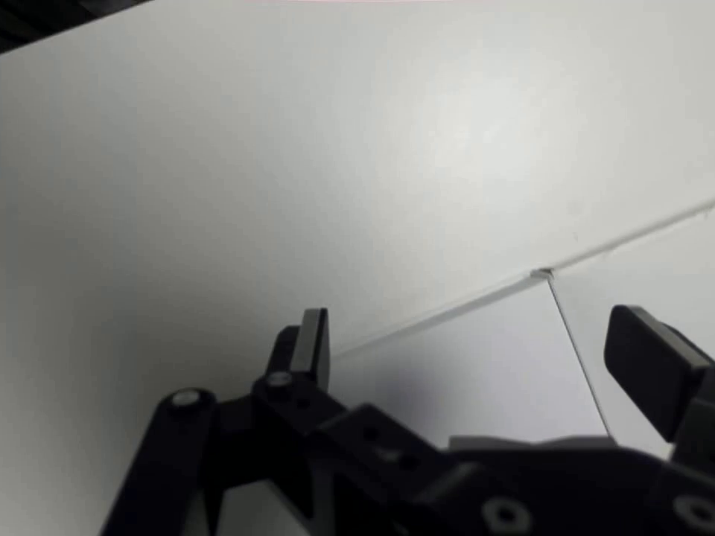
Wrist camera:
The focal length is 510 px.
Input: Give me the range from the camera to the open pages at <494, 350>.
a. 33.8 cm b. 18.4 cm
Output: a
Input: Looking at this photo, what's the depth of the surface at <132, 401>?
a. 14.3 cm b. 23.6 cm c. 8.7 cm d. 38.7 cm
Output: d
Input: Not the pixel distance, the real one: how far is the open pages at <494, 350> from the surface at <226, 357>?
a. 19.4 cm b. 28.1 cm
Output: a
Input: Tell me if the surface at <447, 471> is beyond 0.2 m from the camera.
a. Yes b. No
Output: b
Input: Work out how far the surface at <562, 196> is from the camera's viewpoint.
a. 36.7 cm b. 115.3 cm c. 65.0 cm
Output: a
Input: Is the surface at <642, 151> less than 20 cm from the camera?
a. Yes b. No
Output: b
